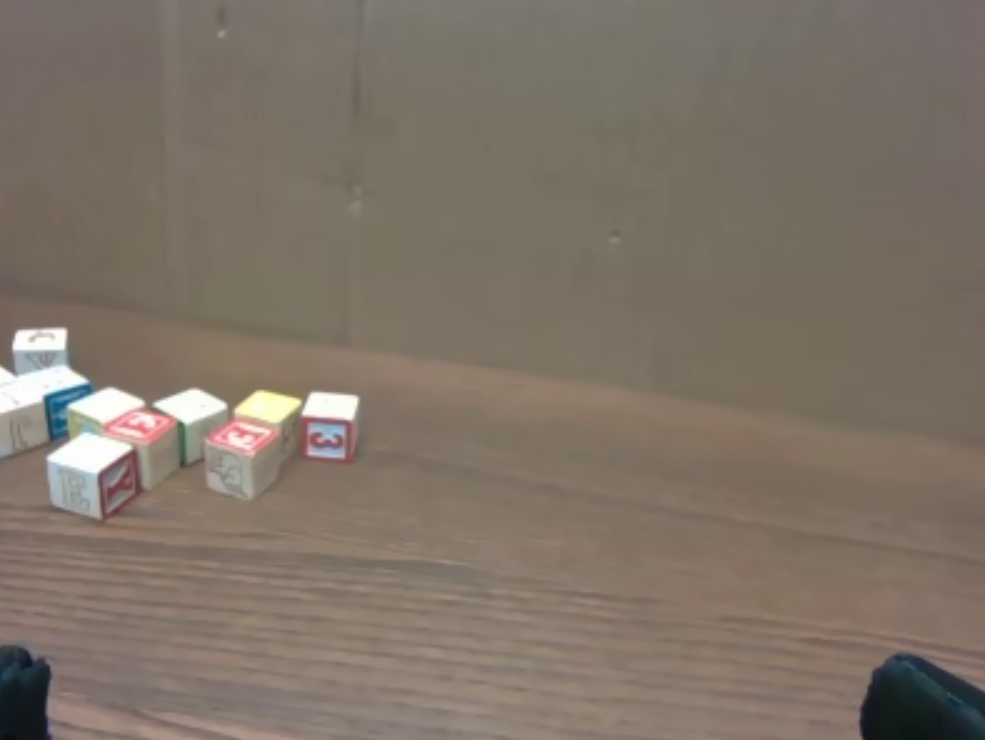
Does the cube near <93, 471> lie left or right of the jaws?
Left
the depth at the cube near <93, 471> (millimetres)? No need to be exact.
396 mm
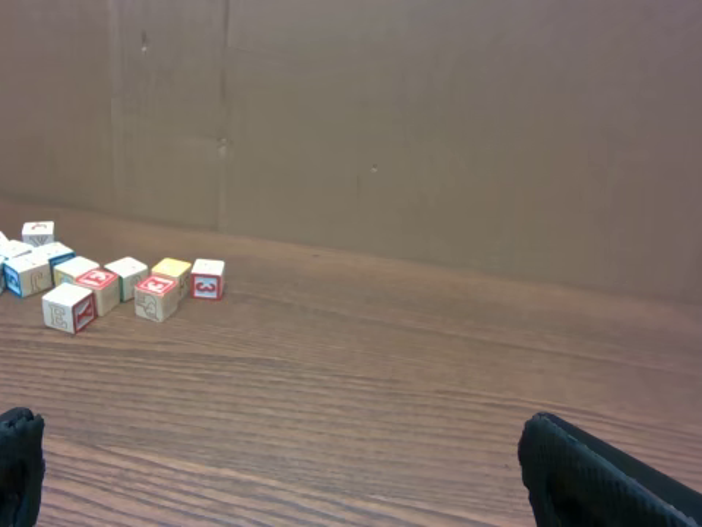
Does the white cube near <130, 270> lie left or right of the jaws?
Left
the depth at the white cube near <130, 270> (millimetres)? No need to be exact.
458 mm
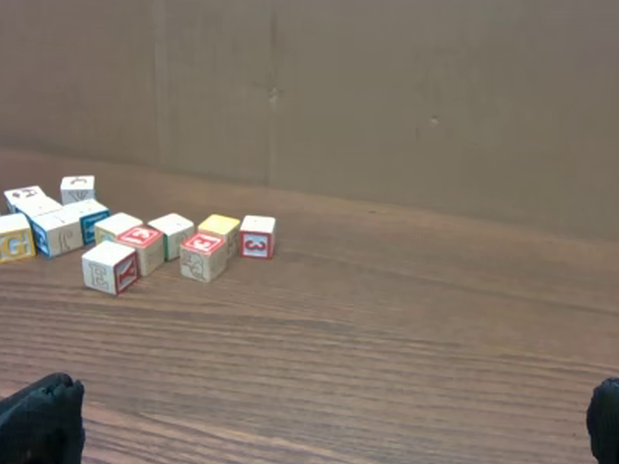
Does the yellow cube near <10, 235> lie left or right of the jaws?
Left
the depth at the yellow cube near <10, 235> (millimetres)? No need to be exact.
426 mm
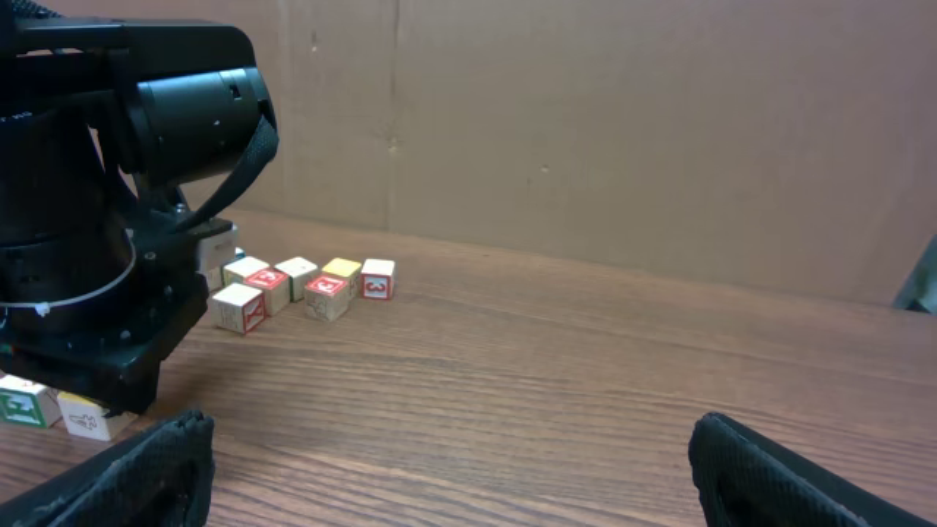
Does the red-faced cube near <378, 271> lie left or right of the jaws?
Left
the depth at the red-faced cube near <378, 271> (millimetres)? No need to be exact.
472 mm
